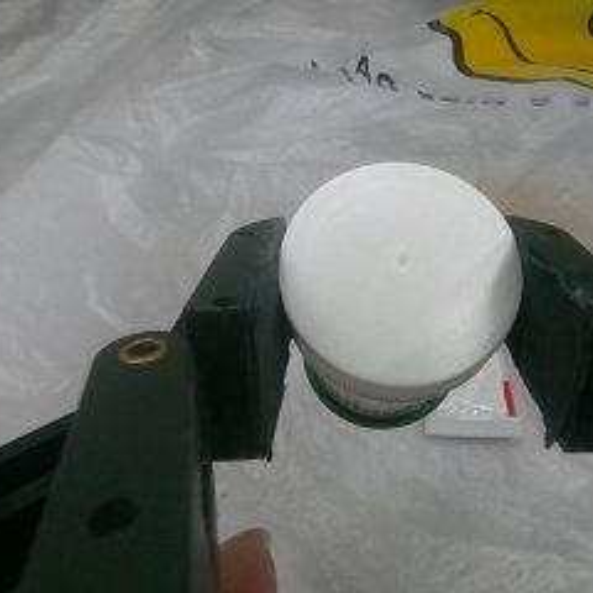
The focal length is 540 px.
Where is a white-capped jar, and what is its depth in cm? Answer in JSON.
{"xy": [403, 290], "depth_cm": 7.7}
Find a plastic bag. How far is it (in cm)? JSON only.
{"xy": [92, 149], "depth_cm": 29.1}
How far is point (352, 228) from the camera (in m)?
0.082
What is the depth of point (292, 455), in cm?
18.6
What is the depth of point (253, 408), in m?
0.072
